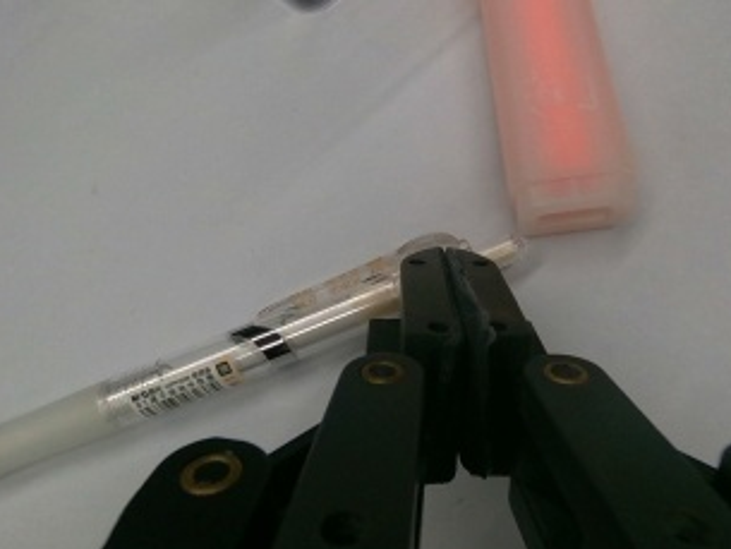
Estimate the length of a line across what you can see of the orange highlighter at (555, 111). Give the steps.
Physical size ≈ 2.6 cm
Endpoints: (498, 121), (616, 101)
Apparent size = √((616 − 498)² + (121 − 101)²) = 120 px
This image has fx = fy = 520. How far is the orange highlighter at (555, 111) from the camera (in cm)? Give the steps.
Distance = focal length × physical size / apparent size = 520 × 2.6 / 120 = 11.3 cm
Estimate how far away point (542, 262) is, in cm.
11.7
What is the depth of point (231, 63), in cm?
15.9
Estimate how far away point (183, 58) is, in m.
0.16
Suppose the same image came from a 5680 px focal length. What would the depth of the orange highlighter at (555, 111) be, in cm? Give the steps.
Distance = focal length × physical size / apparent size = 5680 × 2.6 / 120 = 123.1 cm
